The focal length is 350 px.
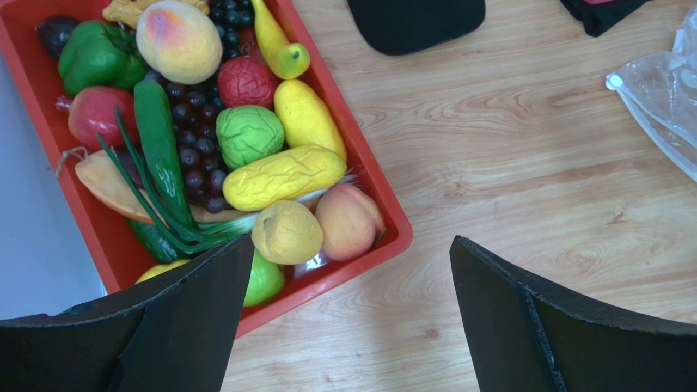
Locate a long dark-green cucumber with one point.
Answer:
(159, 139)

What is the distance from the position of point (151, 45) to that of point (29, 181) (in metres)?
0.261

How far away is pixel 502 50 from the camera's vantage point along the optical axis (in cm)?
44.5

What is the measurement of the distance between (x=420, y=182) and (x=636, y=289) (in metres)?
0.285

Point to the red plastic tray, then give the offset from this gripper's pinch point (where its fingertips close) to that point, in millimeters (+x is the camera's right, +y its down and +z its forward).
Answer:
(391, 245), offset (38, 26, 194)

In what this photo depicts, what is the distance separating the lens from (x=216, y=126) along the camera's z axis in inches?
13.80

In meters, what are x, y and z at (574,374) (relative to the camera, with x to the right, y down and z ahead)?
(0.042, 0.033, 0.066)

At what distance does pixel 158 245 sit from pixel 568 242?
46.5 cm

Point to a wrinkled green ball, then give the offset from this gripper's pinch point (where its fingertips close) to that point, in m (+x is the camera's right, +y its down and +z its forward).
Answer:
(250, 135), offset (-0.100, -0.081, 0.194)

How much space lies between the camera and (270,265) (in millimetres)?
353

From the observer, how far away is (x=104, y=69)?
37.3cm

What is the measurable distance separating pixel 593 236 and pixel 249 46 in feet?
1.566

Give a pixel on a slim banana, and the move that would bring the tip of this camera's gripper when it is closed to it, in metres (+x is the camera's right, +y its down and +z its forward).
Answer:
(279, 37), offset (-0.083, -0.203, 0.249)

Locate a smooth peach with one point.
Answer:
(348,220)

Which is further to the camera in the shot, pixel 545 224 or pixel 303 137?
pixel 545 224

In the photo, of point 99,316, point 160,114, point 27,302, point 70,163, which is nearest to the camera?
point 99,316

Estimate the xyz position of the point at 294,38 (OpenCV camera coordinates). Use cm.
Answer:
(-6.2, -17.2, 37.5)

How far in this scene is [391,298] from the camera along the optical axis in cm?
41.4

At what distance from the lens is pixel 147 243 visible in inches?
14.79

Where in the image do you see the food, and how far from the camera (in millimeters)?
(282, 176), 334 millimeters

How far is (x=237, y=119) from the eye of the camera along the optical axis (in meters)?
0.343

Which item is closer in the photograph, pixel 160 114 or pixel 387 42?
pixel 160 114

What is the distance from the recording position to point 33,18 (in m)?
0.393
